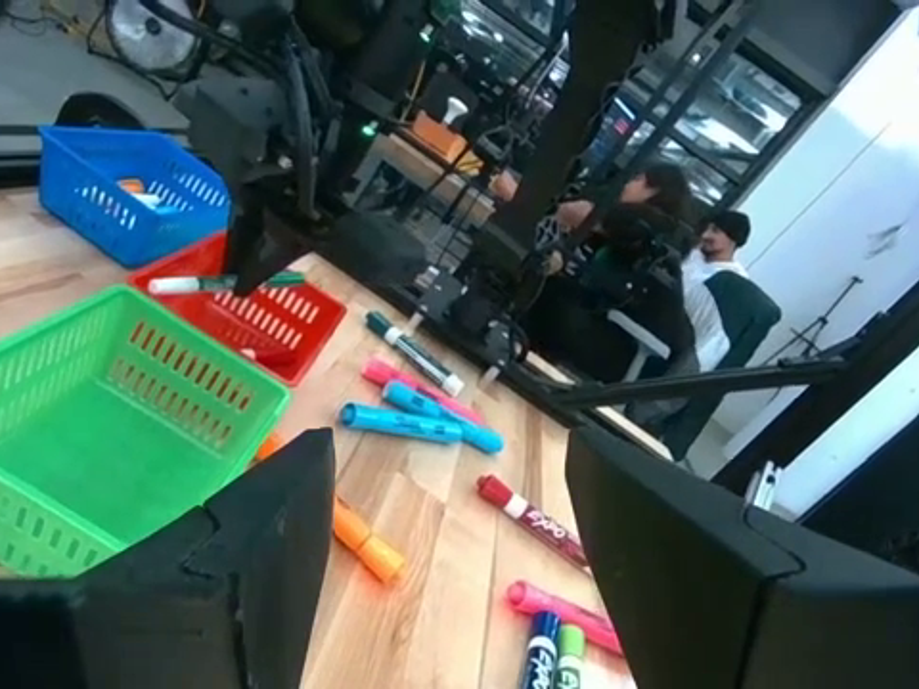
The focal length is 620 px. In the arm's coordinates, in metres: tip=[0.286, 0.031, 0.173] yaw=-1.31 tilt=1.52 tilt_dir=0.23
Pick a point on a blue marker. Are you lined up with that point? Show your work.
Blue marker: pixel (364, 418)
Spot straight below the gripper: below the picture
Error right in the picture ≈ 0.053 m
Error up in the picture ≈ 0.312 m
Picture right, in the arm's axes = (cos(yaw), sin(yaw)) = (cos(-1.31), sin(-1.31)) = (0.258, -0.966)
Picture up, in the arm's axes = (-sin(yaw), cos(yaw)) = (0.966, 0.258)
Move = error right × picture right + error up × picture up = 0.053 × (0.258, -0.966) + 0.312 × (0.966, 0.258) = (0.315, 0.029) m
Goal = tip + move = (0.286, 0.031) + (0.315, 0.029) = (0.601, 0.060) m
Length of the move = √(0.315² + 0.029²) = 0.316 m
Lined up (within 0.02 m)? 0.316 ≥ 0.02, so no
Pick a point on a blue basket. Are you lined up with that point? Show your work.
Blue basket: pixel (110, 222)
Spot straight below the gripper: below the picture
Error right in the picture ≈ -0.174 m
Error up in the picture ≈ 0.355 m
Picture right, in the arm's axes = (cos(yaw), sin(yaw)) = (cos(-1.31), sin(-1.31)) = (0.258, -0.966)
Picture up, in the arm's axes = (-sin(yaw), cos(yaw)) = (0.966, 0.258)
Move = error right × picture right + error up × picture up = -0.174 × (0.258, -0.966) + 0.355 × (0.966, 0.258) = (0.298, 0.260) m
Goal = tip + move = (0.286, 0.031) + (0.298, 0.260) = (0.584, 0.291) m
Length of the move = √(0.298² + 0.260²) = 0.395 m
Lined up (within 0.02 m)? 0.395 ≥ 0.02, so no
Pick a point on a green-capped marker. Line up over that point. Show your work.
Green-capped marker: pixel (573, 644)
Spot straight below the gripper: below the picture
Error right in the picture ≈ 0.213 m
Error up in the picture ≈ 0.184 m
Picture right, in the arm's axes = (cos(yaw), sin(yaw)) = (cos(-1.31), sin(-1.31)) = (0.258, -0.966)
Picture up, in the arm's axes = (-sin(yaw), cos(yaw)) = (0.966, 0.258)
Move = error right × picture right + error up × picture up = 0.213 × (0.258, -0.966) + 0.184 × (0.966, 0.258) = (0.233, -0.158) m
Goal = tip + move = (0.286, 0.031) + (0.233, -0.158) = (0.519, -0.127) m
Length of the move = √(0.233² + (-0.158)²) = 0.282 m
Already lined up (within 0.02 m)? 0.282 ≥ 0.02, so no
